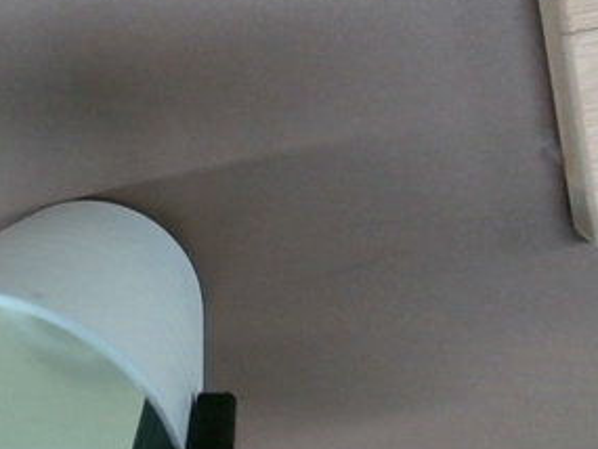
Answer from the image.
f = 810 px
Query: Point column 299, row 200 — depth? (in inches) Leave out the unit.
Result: 8.2
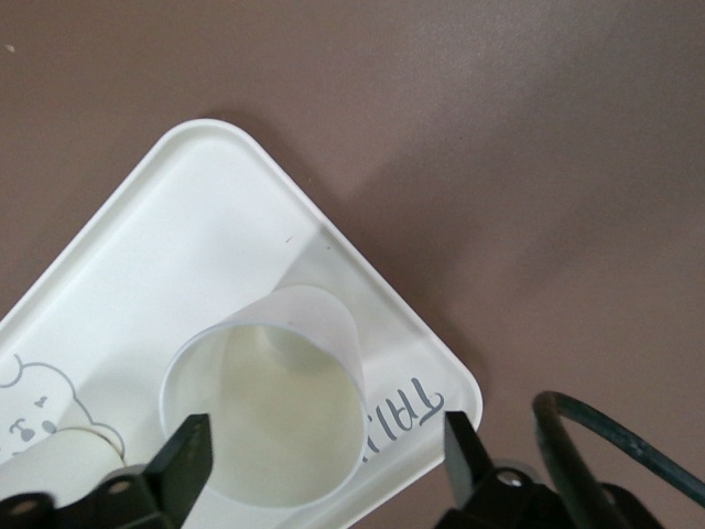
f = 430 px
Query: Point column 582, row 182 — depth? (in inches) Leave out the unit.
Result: 8.1
